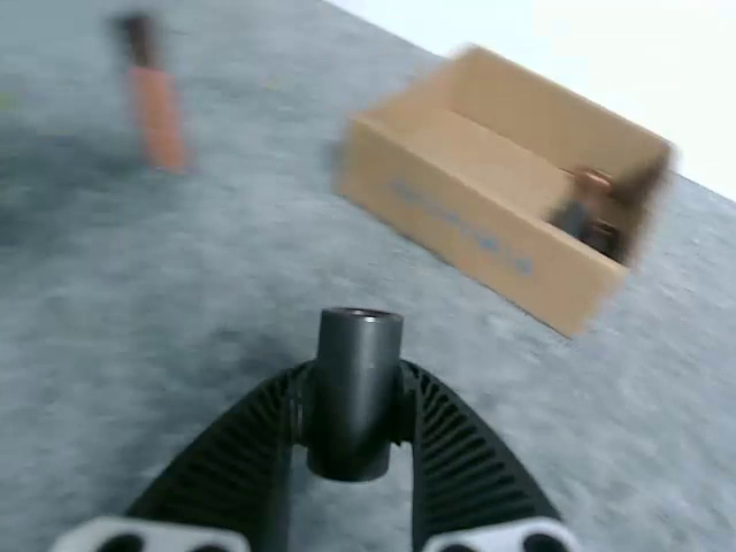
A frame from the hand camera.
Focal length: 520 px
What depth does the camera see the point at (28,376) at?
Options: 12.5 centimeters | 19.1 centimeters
19.1 centimeters
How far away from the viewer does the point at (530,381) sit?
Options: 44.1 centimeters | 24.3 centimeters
24.3 centimeters
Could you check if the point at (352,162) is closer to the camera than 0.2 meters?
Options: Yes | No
No
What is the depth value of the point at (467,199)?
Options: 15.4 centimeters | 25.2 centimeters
25.2 centimeters
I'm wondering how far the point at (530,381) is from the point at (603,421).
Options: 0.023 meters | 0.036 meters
0.036 meters
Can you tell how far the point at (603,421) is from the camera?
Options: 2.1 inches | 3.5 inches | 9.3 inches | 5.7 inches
9.3 inches
